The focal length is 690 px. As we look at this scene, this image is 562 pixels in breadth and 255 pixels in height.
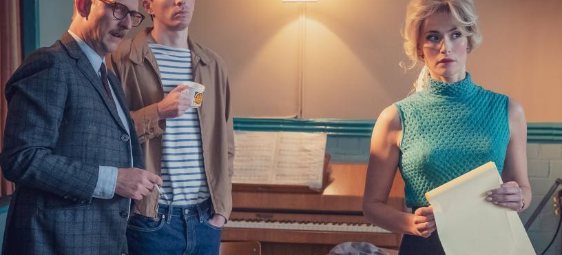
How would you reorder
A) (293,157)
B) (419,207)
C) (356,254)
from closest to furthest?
(419,207) → (356,254) → (293,157)

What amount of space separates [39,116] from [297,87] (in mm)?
2790

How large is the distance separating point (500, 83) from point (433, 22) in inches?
106

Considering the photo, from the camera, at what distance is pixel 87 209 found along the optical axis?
1732mm

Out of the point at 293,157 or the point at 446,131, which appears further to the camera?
the point at 293,157

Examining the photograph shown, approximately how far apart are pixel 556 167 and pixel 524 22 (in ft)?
2.98

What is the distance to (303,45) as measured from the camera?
4.32 metres

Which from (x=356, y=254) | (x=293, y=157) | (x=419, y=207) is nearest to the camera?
(x=419, y=207)

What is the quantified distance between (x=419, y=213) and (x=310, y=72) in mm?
2870

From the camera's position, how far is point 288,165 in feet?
12.3

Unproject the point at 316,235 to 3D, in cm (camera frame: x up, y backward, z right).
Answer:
(-55, -349, 18)

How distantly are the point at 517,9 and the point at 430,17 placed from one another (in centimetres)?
273

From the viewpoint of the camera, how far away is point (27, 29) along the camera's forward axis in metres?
3.51

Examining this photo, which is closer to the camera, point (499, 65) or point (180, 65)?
point (180, 65)

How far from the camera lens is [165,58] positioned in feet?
8.10

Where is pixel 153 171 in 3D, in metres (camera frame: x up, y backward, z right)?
(-0.15, -2.30, -0.42)

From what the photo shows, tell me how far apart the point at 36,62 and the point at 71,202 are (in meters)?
0.35

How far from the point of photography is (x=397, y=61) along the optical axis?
4.25m

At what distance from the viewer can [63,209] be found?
1.70 m

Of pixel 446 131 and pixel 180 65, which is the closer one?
pixel 446 131

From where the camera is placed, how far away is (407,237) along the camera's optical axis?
1.66 m

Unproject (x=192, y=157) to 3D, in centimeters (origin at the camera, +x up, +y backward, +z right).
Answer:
(-10, -240, -30)

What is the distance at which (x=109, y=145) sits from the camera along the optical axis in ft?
5.79
